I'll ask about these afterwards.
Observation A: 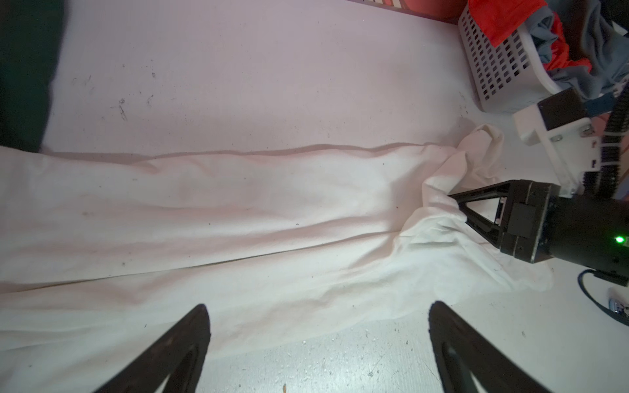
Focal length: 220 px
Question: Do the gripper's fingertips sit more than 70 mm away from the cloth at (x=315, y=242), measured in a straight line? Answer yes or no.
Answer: Yes

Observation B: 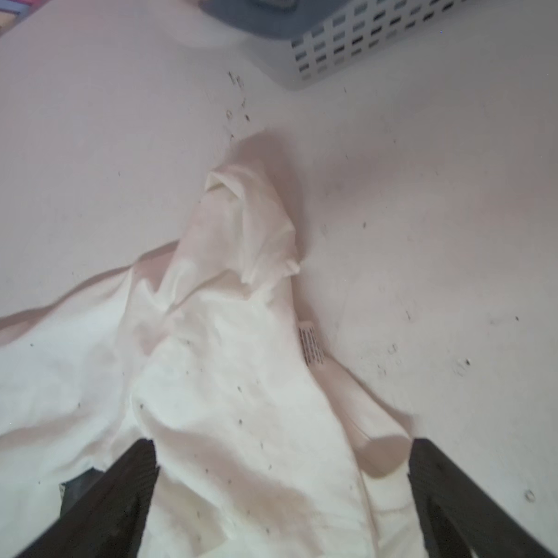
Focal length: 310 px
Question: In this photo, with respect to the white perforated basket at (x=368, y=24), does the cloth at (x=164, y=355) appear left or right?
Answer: Left

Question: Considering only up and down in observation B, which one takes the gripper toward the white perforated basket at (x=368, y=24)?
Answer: Up

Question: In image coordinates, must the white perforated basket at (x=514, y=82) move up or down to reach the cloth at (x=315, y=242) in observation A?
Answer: Down

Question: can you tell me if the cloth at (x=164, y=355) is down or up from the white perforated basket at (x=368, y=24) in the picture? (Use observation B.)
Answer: Down

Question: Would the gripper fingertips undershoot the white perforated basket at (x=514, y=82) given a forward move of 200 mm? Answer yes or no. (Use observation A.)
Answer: Yes

